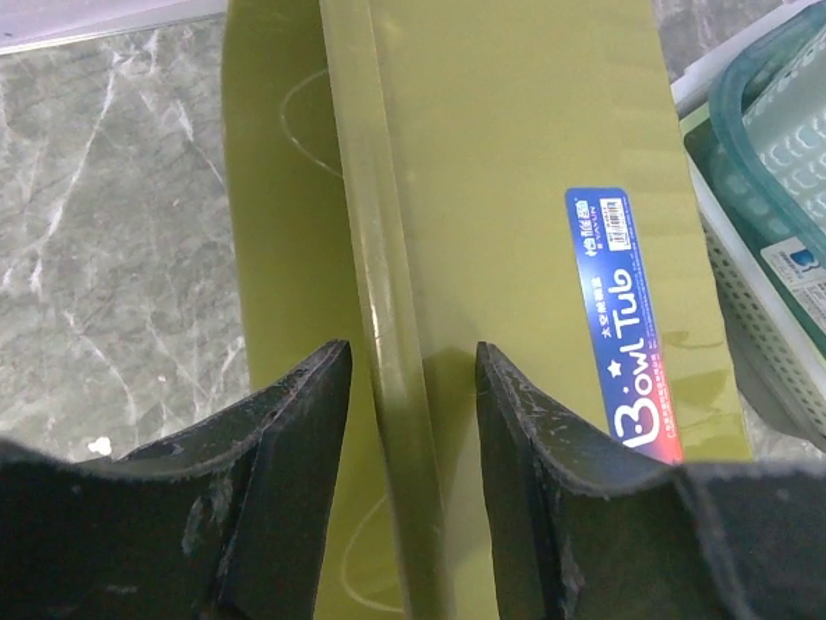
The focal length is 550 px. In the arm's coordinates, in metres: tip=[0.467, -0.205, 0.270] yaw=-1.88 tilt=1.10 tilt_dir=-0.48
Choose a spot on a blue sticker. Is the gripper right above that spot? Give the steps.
Blue sticker: at (637, 397)
Where the gripper would land: (437, 357)
Offset right in the image ≈ 0.070 m
Offset up in the image ≈ -0.010 m
Image right, in the arm's axes = (cos(yaw), sin(yaw)) = (cos(-1.88), sin(-1.88)) = (-0.304, -0.953)
Image up, in the arm's axes = (-sin(yaw), cos(yaw)) = (0.953, -0.304)
Move = offset right × image right + offset up × image up = 0.070 × (-0.304, -0.953) + (-0.010) × (0.953, -0.304) = (-0.031, -0.064) m
Target = tip + move = (0.467, -0.205) + (-0.031, -0.064) = (0.436, -0.269) m
Length of the move = √((-0.031)² + (-0.064)²) = 0.071 m
Lined up (within 0.02 m)? 0.071 ≥ 0.02, so no
